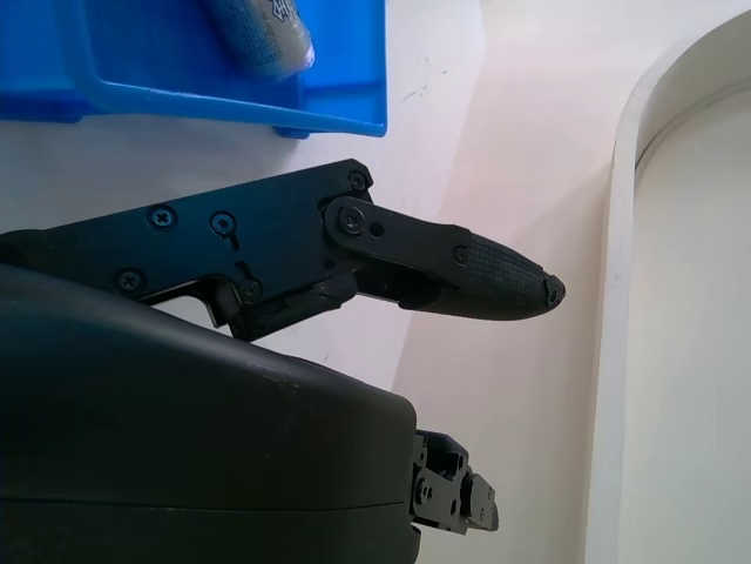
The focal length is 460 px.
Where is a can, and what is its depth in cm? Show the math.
Location: (264, 32)
Edges: (224, 39), (310, 39)
Apparent size = 310 - 224 = 86 px
Actual size: about 4.9 cm
Distance = focal length * actual size / apparent size = 460 * 4.9 / 86 = 26.2 cm
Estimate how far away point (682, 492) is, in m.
0.68
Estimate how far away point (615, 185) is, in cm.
77.7
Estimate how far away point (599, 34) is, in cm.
103.8
